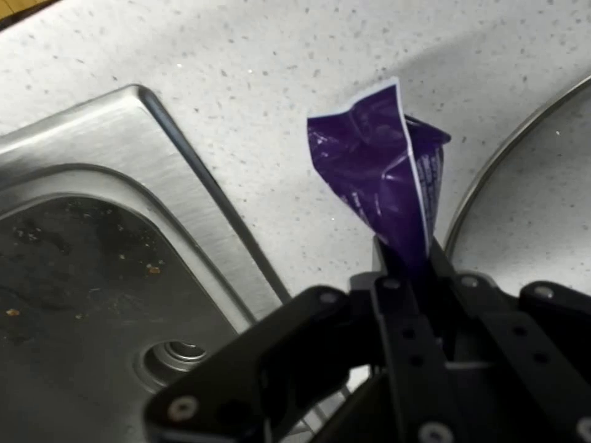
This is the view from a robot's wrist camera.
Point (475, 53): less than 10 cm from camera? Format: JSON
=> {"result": false}
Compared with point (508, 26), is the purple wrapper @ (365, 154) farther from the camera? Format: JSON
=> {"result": false}
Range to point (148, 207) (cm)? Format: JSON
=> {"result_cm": 26.3}
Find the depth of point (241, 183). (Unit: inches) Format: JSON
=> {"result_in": 9.9}
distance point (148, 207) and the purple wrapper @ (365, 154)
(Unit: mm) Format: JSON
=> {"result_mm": 164}
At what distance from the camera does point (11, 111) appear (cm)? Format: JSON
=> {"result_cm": 23.4}
